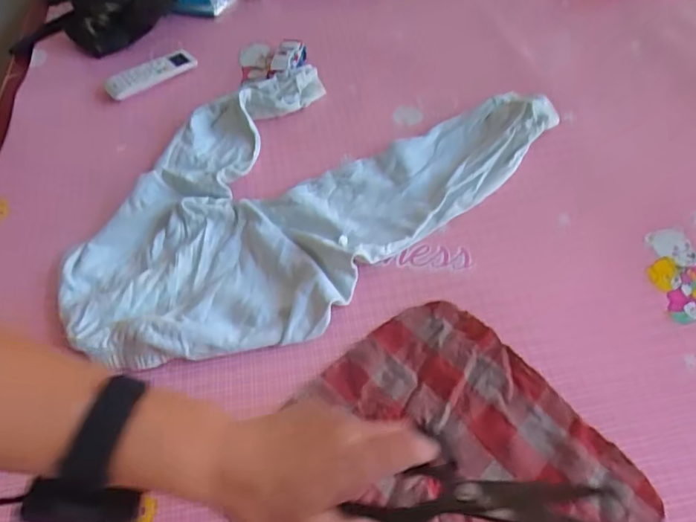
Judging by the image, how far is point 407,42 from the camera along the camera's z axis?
915mm

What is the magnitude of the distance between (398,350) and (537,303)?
146 mm

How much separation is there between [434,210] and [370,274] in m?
0.102

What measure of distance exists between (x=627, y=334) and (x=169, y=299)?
0.447 meters

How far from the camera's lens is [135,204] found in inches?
22.99

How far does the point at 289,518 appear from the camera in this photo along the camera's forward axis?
29.8 cm

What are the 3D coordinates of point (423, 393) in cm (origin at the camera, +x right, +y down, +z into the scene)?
(6.6, 11.6, 44.6)

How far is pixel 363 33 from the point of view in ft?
2.899

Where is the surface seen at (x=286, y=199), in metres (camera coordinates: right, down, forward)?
(-0.069, -0.069, 0.578)

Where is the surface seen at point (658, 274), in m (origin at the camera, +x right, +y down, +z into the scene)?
(0.311, 0.013, 0.512)

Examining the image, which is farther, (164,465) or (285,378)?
(285,378)

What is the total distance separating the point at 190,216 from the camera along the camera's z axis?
1.868 ft

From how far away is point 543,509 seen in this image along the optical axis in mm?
246

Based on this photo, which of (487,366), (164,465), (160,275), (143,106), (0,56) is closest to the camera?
(164,465)

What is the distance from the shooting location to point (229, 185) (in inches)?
23.87

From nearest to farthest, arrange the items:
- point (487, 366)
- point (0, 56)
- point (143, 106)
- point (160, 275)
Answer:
point (487, 366) < point (160, 275) < point (143, 106) < point (0, 56)

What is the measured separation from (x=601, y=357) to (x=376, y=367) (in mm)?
203

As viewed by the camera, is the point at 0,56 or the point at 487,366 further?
the point at 0,56

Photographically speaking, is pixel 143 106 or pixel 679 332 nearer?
pixel 679 332

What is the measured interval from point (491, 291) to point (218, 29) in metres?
0.622

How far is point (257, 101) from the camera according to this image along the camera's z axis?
26.43 inches

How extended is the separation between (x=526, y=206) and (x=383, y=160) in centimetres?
17.2

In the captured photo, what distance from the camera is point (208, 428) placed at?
30.6cm
